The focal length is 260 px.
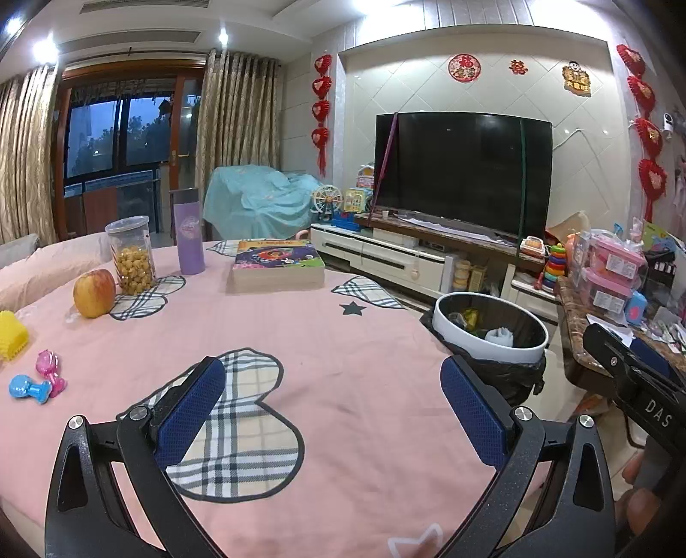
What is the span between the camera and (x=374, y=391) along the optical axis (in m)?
0.260

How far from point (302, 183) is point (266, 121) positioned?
1.119 meters

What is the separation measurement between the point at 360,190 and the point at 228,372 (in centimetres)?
187.1

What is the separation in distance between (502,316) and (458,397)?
16.68 inches

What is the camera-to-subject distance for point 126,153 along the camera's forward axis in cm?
254.7

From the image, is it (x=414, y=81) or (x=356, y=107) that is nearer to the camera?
(x=414, y=81)

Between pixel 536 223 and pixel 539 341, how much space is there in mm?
1149

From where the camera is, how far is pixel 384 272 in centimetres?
167.8

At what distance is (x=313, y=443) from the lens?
0.197 metres

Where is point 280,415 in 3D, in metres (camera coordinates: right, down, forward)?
(-0.047, 0.125, 0.224)

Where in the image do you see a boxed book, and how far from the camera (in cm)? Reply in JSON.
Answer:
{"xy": [277, 266], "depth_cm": 48.7}

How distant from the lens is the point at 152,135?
266.8cm

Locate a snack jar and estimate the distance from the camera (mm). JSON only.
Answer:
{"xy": [130, 256], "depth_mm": 420}

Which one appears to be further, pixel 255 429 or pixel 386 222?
pixel 386 222

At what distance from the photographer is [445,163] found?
4.488ft

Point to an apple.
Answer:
(94, 293)

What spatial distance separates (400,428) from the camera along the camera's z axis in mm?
213

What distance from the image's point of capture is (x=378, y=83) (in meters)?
1.696

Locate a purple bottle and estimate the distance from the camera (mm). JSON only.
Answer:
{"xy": [188, 232], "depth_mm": 507}

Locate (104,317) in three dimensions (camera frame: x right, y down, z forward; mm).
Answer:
(-391, 61, 333)

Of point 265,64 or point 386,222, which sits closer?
point 386,222
